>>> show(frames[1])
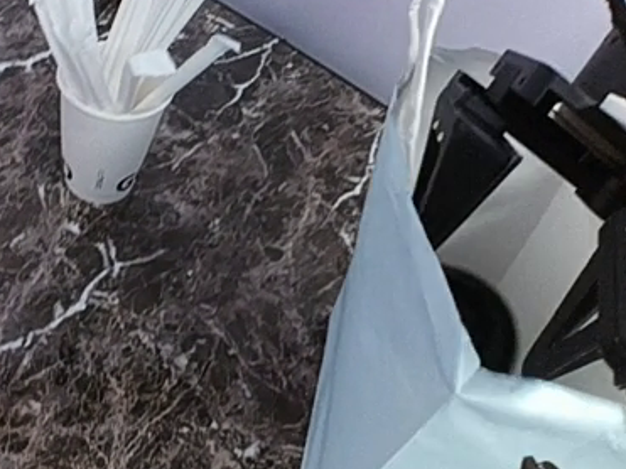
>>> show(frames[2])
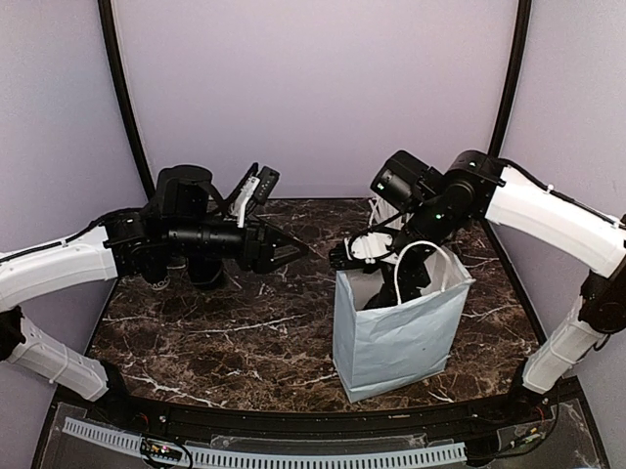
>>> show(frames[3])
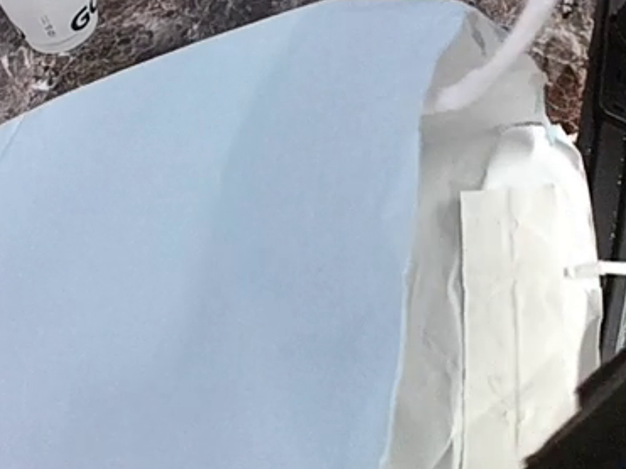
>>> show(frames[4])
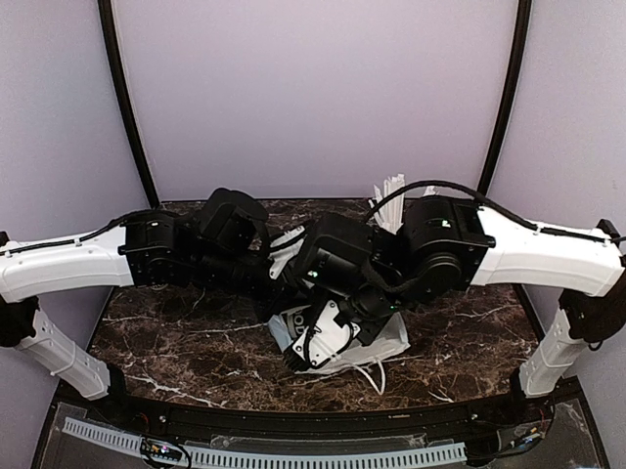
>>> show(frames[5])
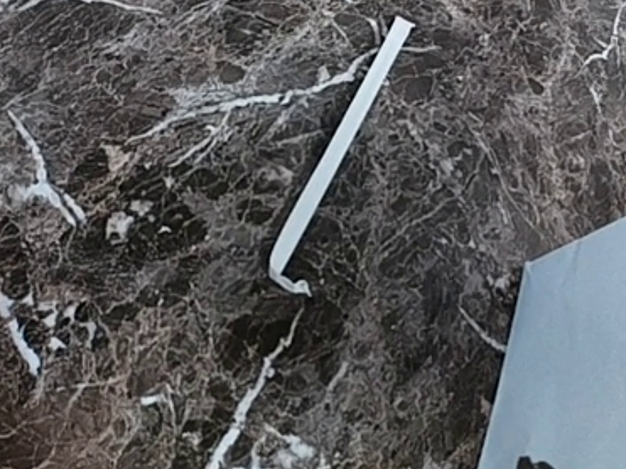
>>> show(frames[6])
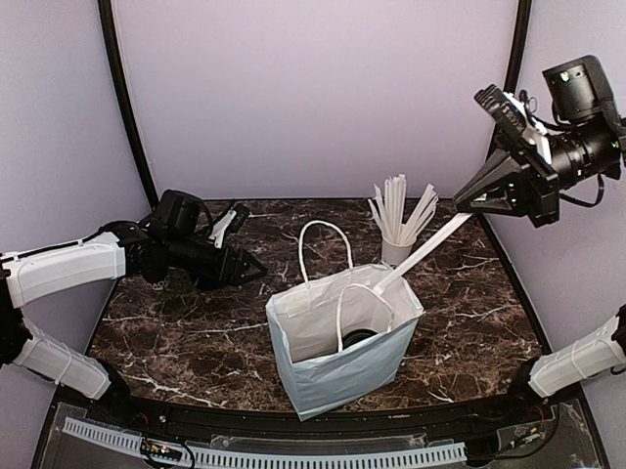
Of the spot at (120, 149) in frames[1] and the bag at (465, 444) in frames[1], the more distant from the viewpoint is the spot at (120, 149) in frames[1].
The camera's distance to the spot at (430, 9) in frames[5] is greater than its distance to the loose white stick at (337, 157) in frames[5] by 9 cm.
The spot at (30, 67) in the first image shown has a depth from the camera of 51 cm.
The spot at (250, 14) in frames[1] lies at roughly 79 cm from the camera.
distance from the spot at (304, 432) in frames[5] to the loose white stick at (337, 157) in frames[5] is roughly 15 cm
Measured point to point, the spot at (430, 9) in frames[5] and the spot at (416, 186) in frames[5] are 15 cm apart.
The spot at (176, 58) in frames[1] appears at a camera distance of 61 cm.
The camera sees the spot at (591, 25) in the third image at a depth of 44 cm.
